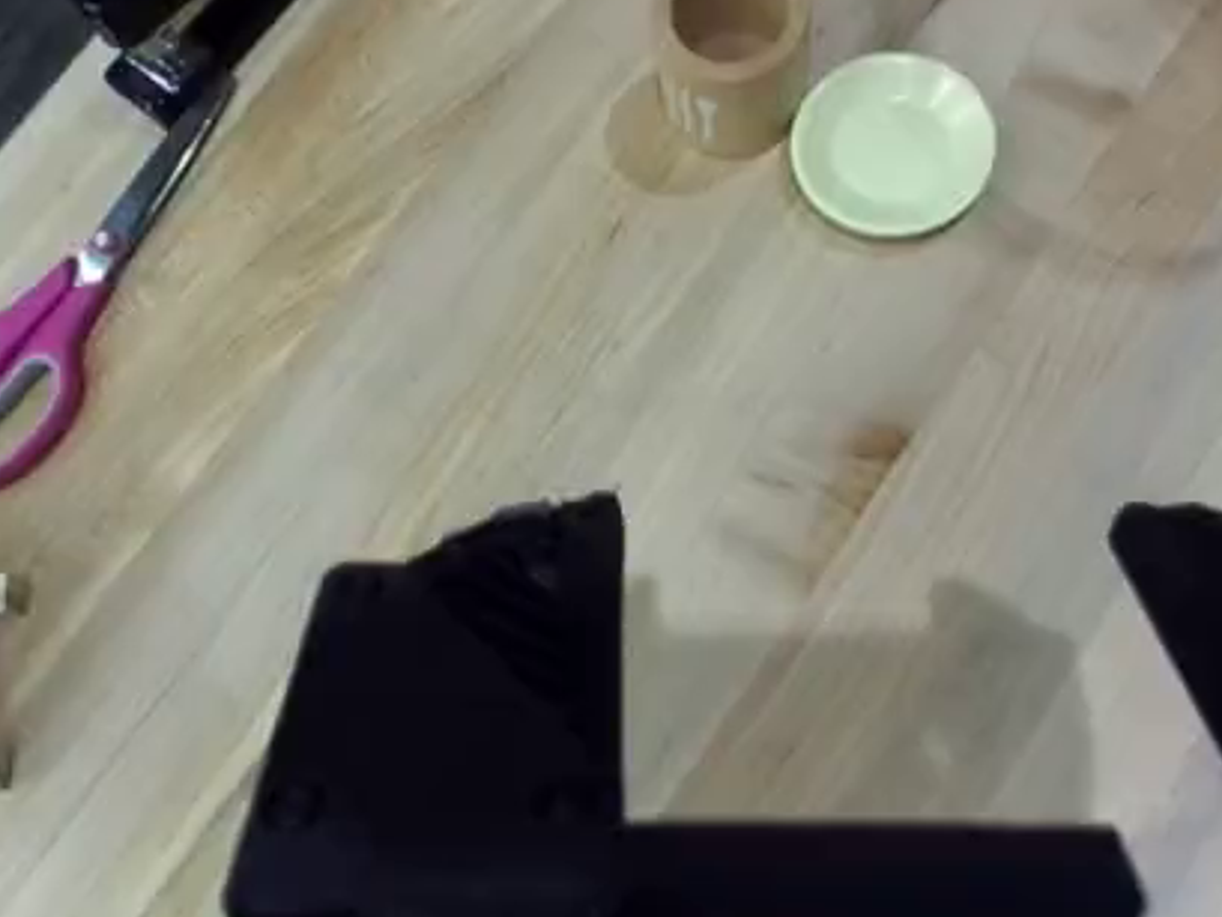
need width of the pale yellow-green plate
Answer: 3.1 inches.
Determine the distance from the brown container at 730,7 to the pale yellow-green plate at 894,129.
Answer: 3.2 inches.
